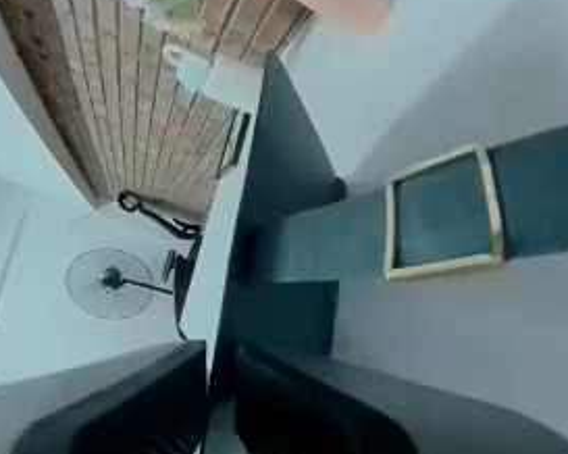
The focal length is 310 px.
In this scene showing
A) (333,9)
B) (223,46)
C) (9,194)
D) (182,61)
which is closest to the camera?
(333,9)

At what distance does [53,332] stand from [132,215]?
1.393 meters

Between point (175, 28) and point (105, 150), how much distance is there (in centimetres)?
137.1

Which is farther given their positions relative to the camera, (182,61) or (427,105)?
(182,61)

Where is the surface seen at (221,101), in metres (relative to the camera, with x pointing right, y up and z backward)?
(-0.108, 0.226, -0.524)

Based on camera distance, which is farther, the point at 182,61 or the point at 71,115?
the point at 71,115

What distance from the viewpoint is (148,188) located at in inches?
78.12

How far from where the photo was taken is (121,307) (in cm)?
256.9

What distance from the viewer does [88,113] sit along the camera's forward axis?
1026 millimetres

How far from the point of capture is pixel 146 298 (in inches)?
105.21

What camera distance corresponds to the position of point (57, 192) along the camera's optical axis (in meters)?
2.191

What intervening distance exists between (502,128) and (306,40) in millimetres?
423

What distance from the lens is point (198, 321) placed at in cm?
59.0

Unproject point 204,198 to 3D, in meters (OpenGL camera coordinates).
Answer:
(-0.502, 0.177, -1.949)

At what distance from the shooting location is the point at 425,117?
20.8 cm

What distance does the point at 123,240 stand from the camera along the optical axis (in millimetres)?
2829

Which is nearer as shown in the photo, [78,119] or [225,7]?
[225,7]

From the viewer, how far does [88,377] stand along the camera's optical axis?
70mm

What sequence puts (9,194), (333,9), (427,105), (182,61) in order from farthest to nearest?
1. (9,194)
2. (182,61)
3. (333,9)
4. (427,105)

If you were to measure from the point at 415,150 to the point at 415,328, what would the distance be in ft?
0.376

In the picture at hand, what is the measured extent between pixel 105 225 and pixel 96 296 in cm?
71.8

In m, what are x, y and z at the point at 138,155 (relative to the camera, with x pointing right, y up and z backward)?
(-0.708, 0.347, -1.392)

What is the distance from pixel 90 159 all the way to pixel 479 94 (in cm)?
191.9
